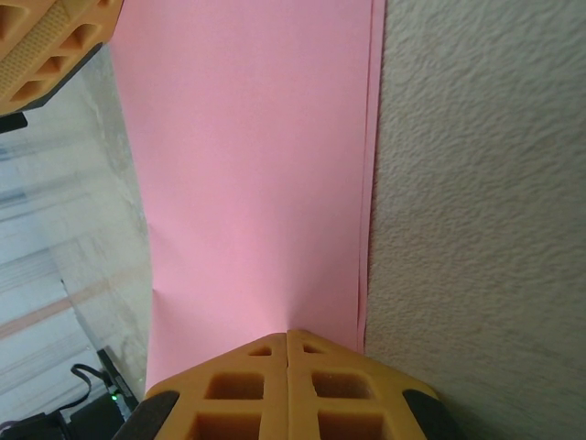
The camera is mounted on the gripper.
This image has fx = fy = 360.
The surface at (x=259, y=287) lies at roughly 9.6 centimeters from the camera.
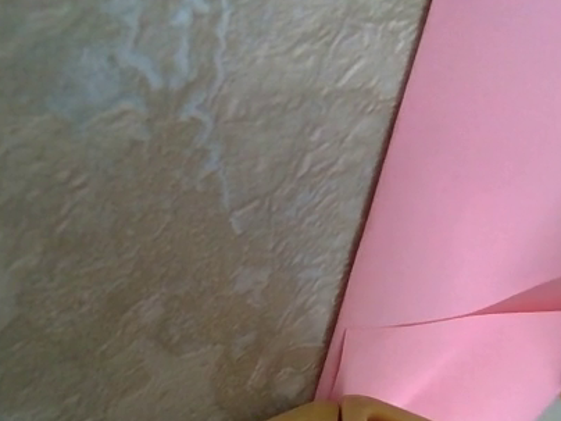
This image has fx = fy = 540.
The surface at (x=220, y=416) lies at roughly 8.1 centimeters from the camera.
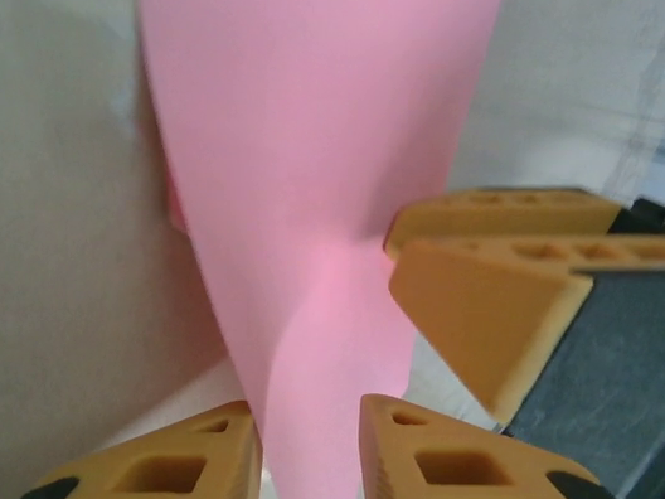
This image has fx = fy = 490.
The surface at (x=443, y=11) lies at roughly 11.8 centimeters from the camera.
